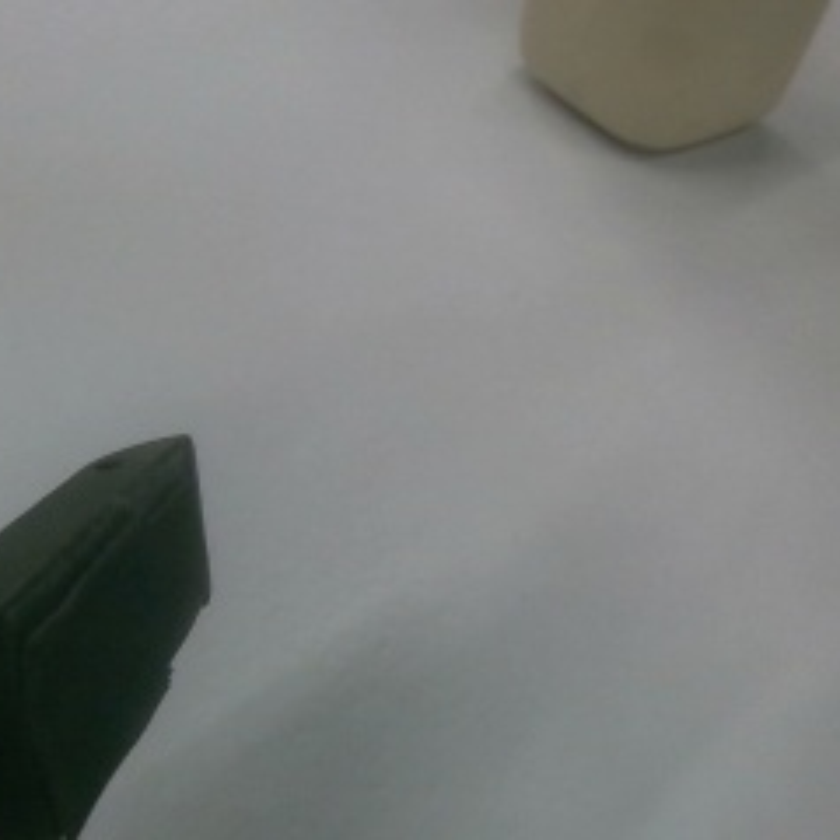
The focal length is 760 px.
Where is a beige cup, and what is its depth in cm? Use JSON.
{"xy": [673, 68], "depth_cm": 22.8}
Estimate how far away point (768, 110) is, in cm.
27.3
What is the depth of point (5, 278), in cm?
17.9
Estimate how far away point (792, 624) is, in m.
0.151
